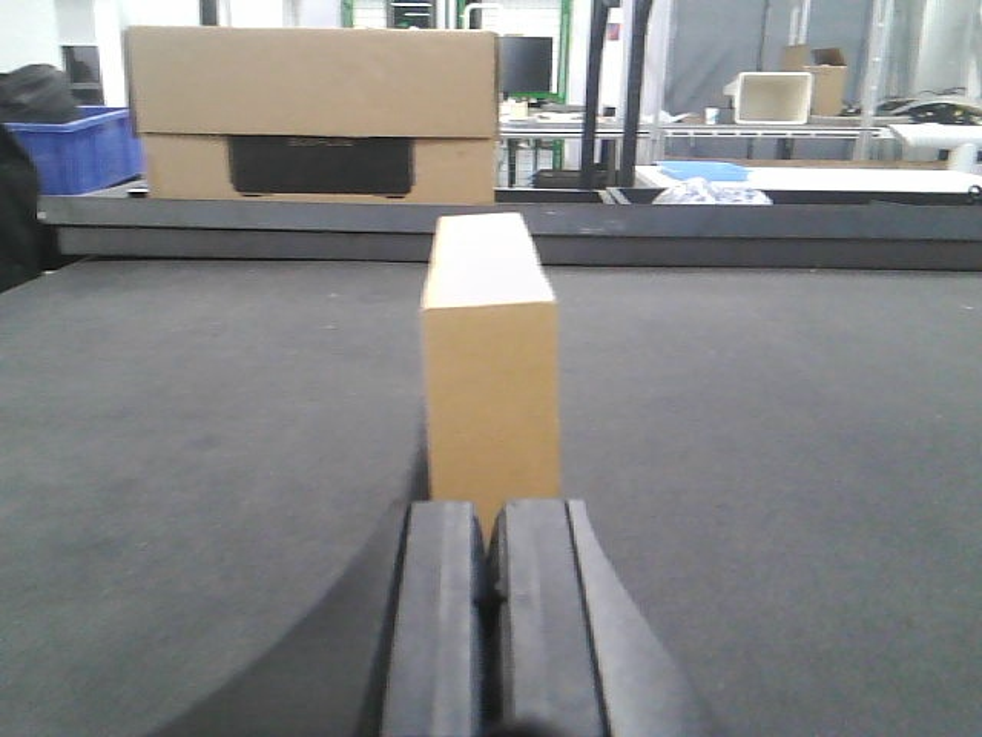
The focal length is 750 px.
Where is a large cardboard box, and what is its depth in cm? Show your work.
Location: (313, 117)
Edges: (132, 111), (497, 118)
Size in the image = √((497 - 132)² + (118 - 111)²) = 365 px
True size ≈ 45.3 cm
Distance = focal length · true size / size in the image = 750 · 45.3 / 365 = 93.1 cm
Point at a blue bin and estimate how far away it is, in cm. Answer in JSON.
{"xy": [79, 146], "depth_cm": 170.5}
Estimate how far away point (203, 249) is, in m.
0.979
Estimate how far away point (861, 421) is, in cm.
54.4
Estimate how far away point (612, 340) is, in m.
0.711
